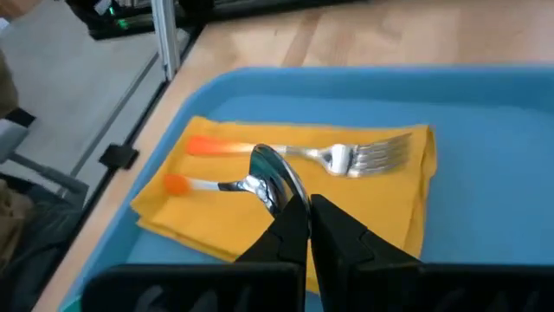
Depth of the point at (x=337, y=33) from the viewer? 29.1 centimeters.
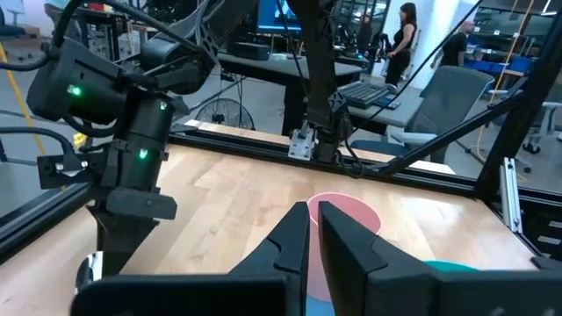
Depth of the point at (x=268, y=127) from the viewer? 252.6 centimeters.
